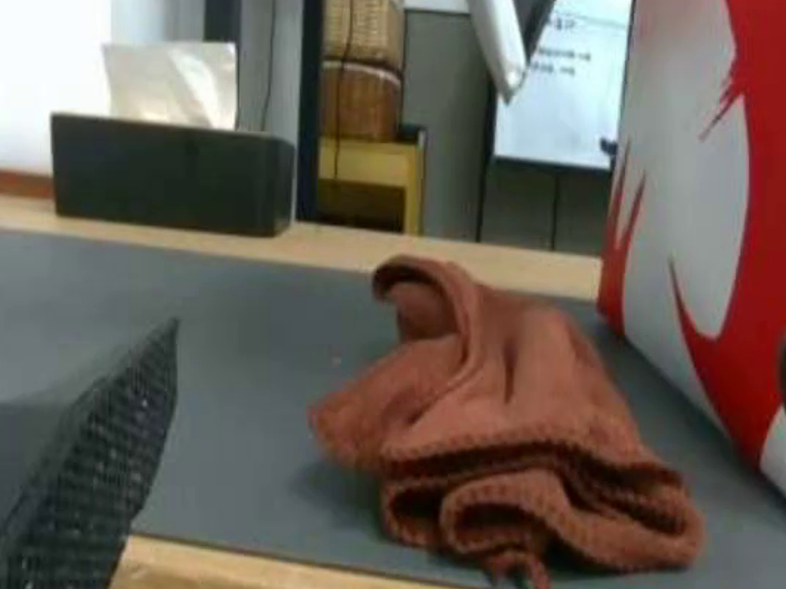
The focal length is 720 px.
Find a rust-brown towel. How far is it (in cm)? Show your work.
Pixel: (494, 428)
Endpoints: (469, 558), (575, 327)
Apparent span = √((575 − 469)² + (558 − 327)²) = 254 px
Real span ≈ 9.8 cm
Depth = focal length × real span / apparent span = 720 × 9.8 / 254 = 27.8 cm
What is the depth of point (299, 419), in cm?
37.0
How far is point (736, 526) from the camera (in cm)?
31.5
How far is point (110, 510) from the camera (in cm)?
9.7
